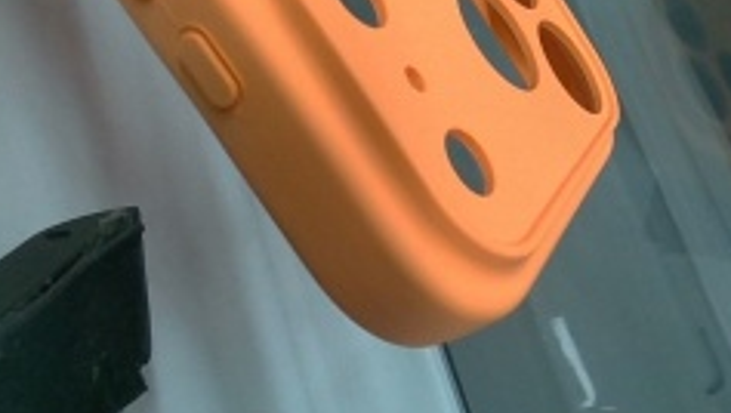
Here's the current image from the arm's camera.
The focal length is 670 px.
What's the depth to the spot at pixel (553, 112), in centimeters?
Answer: Roughly 9.8 centimeters from the viewpoint.
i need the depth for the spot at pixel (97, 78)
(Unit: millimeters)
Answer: About 139 millimeters.
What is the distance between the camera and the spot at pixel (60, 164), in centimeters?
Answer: Its depth is about 12.8 centimeters.
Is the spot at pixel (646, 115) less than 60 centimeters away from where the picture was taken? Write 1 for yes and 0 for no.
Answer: 1
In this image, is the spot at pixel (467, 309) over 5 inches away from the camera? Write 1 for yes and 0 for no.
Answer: 0
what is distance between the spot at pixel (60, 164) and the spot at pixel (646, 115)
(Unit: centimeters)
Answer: Looks like 26.6 centimeters.
